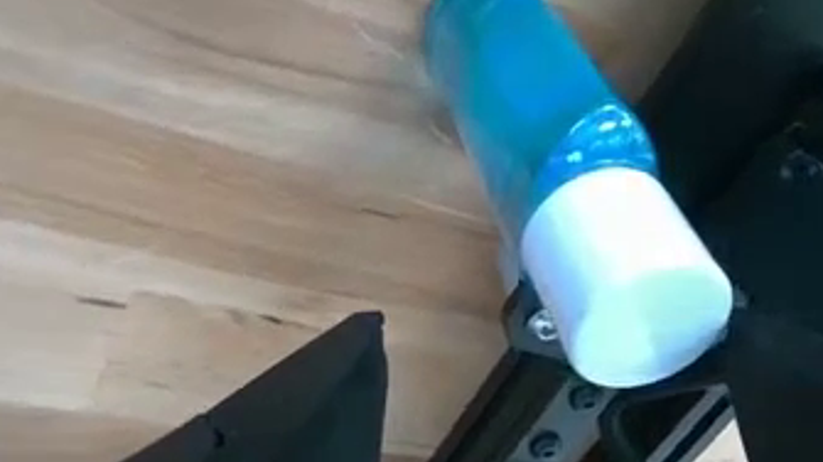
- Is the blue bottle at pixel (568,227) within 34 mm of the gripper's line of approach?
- Yes.
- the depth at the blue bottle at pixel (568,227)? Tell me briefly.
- The camera is 106 mm from the blue bottle at pixel (568,227).
